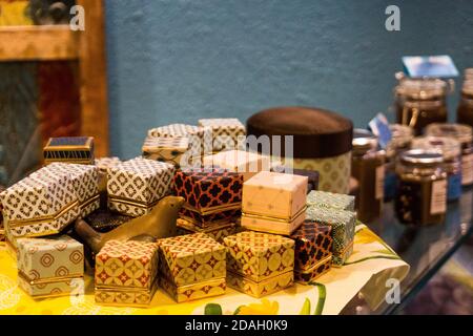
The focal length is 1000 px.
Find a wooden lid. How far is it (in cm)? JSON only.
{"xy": [304, 130], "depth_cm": 98.6}
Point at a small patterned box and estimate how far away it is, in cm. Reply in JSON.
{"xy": [192, 267], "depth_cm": 75.4}
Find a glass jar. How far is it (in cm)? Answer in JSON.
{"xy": [368, 174], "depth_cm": 109.3}
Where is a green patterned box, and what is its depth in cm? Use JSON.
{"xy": [338, 229], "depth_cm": 81.6}
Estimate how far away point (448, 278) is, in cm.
109.9
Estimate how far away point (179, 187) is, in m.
0.81
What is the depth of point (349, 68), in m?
1.26
